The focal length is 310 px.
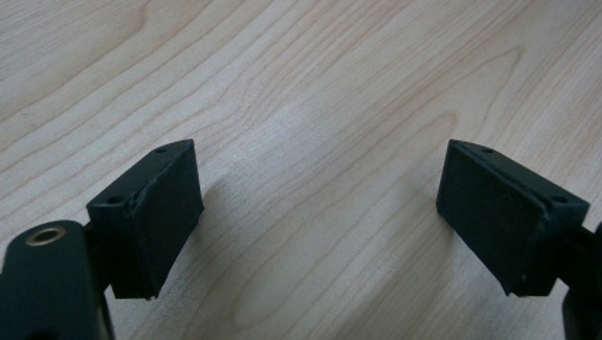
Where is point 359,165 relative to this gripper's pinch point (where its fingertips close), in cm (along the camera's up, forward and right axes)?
(-0.3, 0.5, 1.7)

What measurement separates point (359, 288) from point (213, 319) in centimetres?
4.6

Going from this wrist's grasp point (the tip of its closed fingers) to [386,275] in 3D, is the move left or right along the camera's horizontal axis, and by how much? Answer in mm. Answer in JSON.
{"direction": "right", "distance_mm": 23}

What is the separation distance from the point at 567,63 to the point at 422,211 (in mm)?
101

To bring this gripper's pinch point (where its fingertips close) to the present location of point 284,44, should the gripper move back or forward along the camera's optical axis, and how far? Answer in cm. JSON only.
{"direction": "forward", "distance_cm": 2.7}

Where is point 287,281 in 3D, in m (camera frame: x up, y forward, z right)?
(-0.035, 0.097, -0.004)

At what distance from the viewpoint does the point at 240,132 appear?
117mm

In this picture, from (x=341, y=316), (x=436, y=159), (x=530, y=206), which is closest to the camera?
(x=530, y=206)

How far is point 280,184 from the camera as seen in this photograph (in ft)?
0.36

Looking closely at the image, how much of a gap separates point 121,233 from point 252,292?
0.05 m

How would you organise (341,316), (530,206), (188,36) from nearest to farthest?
1. (530,206)
2. (341,316)
3. (188,36)

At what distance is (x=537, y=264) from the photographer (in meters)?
0.07

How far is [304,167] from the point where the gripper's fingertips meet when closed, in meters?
0.007

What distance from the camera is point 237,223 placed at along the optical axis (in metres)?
0.10

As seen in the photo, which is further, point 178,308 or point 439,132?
point 439,132

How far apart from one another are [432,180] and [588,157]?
63 millimetres

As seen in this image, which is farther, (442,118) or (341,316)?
(442,118)

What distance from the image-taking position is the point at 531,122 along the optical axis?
0.12m

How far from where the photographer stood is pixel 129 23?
0.14 meters

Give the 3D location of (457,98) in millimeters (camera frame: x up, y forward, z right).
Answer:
(30, 126, 64)

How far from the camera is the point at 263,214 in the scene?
10.5 centimetres

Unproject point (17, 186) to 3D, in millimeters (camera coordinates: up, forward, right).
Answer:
(-6, 107, -99)

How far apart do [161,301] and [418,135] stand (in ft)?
0.35

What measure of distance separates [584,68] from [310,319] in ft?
0.51

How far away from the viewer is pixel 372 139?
117mm

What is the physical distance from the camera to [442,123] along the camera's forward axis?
0.12 metres
